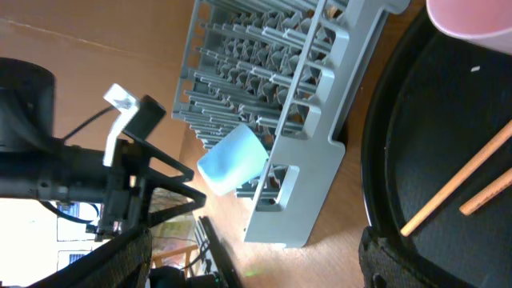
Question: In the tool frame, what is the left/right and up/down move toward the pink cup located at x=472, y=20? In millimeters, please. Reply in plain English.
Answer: Aligning the claw with the pink cup located at x=472, y=20 in the end effector's frame takes 126 mm right and 74 mm up.

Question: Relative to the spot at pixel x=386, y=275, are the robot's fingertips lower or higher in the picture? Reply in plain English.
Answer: The robot's fingertips are higher in the picture.

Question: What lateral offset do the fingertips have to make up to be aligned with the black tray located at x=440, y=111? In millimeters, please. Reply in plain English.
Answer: Relative to the jaws, the side-to-side position of the black tray located at x=440, y=111 is 168 mm right.

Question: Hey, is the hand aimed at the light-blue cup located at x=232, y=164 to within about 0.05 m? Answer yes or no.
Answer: no

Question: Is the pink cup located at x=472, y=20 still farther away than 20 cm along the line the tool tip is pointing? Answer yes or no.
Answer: no

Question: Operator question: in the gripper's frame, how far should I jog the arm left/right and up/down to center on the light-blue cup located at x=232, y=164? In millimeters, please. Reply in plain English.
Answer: Aligning the claw with the light-blue cup located at x=232, y=164 in the gripper frame takes 29 mm left and 94 mm down.

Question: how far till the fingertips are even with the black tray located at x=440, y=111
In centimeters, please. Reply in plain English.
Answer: The gripper's remaining advance to be level with the black tray located at x=440, y=111 is 15.3 cm.

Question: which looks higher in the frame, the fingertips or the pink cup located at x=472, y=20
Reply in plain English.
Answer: The pink cup located at x=472, y=20 is higher in the frame.

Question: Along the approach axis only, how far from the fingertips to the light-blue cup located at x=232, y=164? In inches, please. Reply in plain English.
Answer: Measured along the approach axis, the fingertips are short of the light-blue cup located at x=232, y=164 by 8.8 in.

